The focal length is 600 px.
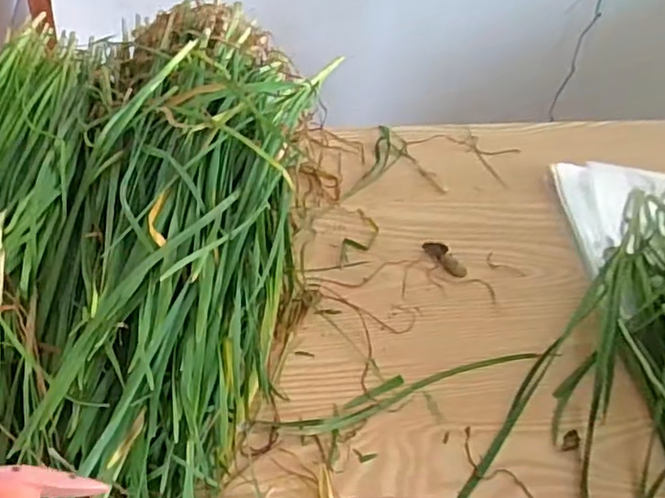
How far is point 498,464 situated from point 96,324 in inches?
11.38

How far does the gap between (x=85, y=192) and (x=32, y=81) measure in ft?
0.477

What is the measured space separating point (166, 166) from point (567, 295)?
34.5cm

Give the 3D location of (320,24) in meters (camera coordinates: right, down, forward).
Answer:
(-0.030, -0.398, 1.097)

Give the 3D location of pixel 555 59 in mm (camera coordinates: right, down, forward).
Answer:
(421, -370, 1312)

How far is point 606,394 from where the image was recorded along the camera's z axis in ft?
1.600

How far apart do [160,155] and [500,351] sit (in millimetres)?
304

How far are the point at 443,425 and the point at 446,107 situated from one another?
37.80 inches

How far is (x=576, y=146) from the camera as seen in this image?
0.709 m

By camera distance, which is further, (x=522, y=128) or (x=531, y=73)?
(x=531, y=73)

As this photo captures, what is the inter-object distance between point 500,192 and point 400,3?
61.9cm

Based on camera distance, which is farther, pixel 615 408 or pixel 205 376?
pixel 615 408

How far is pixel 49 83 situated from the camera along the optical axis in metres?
0.498

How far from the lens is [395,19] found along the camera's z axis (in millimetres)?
1144

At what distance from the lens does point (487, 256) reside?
573 millimetres

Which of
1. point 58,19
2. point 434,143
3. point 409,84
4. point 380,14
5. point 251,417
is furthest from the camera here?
point 409,84

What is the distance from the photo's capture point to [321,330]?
1.575 ft

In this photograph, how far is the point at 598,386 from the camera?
1.609 feet

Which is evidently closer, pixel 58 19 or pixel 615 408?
pixel 615 408

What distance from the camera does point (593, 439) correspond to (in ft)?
1.534

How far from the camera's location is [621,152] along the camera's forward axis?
0.709 metres

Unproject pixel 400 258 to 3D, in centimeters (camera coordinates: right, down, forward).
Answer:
(5.5, 0.9, 55.0)

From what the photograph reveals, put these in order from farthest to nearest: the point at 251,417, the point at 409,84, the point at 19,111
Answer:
1. the point at 409,84
2. the point at 19,111
3. the point at 251,417
